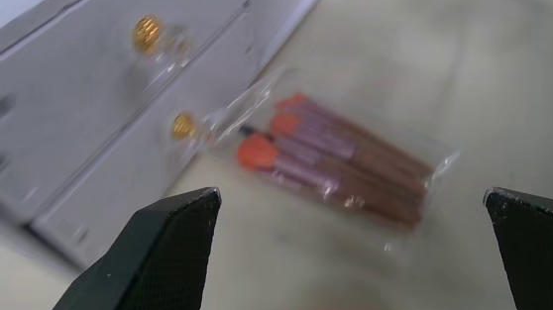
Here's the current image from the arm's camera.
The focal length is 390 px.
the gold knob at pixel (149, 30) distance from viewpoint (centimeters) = 14.5
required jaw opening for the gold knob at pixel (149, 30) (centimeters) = 1.1
